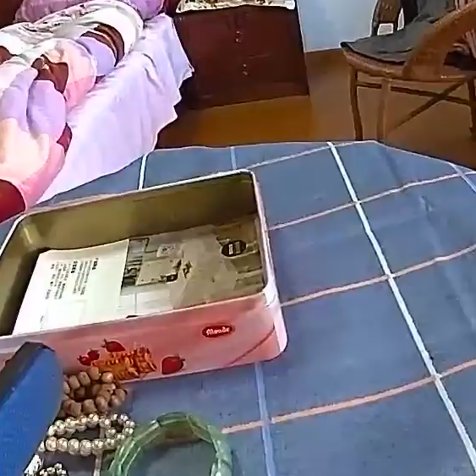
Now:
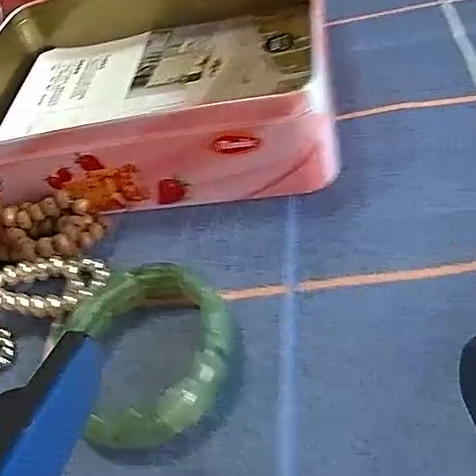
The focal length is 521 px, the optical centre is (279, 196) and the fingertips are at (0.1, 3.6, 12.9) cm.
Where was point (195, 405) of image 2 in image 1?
out of view
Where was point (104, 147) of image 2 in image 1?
[125, 336]
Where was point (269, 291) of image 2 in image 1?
[251, 425]
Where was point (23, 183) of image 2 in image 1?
[63, 362]
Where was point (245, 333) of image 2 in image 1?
[239, 453]
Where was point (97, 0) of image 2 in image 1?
[83, 212]
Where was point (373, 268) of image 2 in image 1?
[319, 403]
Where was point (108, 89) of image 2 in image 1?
[104, 286]
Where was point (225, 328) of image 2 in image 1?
[226, 449]
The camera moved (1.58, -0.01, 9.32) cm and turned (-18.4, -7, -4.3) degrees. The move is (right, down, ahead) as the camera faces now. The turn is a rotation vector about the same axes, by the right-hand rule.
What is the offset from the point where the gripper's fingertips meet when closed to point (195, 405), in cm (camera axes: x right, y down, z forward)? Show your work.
In image 1: out of view, so can't triangulate
Depth ≈ 14.4 cm
Right of the camera ≈ -2.5 cm
Down from the camera ≈ 6.2 cm
From the fingertips = (right, down, depth) - fingertips = (-2.5, 6.2, 14.4) - (0.1, 3.6, 12.9) = (-2.6, 2.6, 1.5) cm
Between the fingers? no
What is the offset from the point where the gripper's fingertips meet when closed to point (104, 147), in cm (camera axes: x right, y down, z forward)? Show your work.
In image 1: (125, 336)
Lens distortion: noticeable, but triangulation still works here
With the camera's turn undone = (125, 336) rotated by (18.4, 7, 4.3) degrees = (193, 155)
Parallax in x = 193 - 104 = 89 px
Pixels from centre = 193 - 279 = -86 px
Depth = (focal length × move right - pixels from centre × move ahead) / parallax = (521 × 1.58 - (-86) × 9.32) / 89 = (823.18 - (-801.52)) / 89 = 1624.7 / 89 = 18.3 cm
Right of the camera ≈ -6.4 cm
Down from the camera ≈ -1.8 cm
From the fingertips = (right, down, depth) - fingertips = (-6.4, -1.8, 18.3) - (0.1, 3.6, 12.9) = (-6.5, -5.4, 5.4) cm
Between the fingers? no
